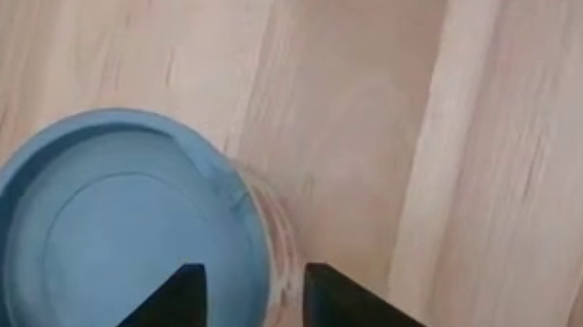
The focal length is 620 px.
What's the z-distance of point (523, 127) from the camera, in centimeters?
16.5 centimeters.
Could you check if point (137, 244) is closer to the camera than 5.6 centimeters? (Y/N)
N.
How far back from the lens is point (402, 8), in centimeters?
17.4 centimeters.
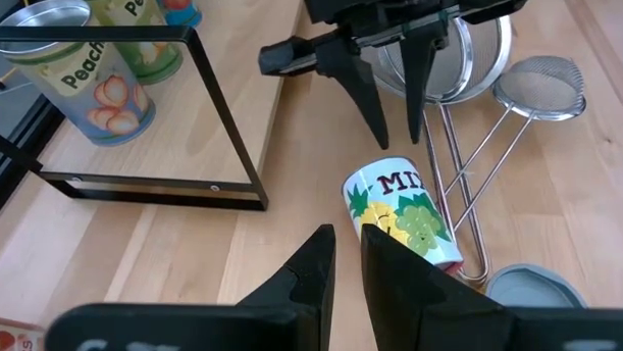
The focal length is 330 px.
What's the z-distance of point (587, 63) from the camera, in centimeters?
37.6 centimeters.
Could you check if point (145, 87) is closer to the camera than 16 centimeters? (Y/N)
N.
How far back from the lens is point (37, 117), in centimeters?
36.7 centimeters.
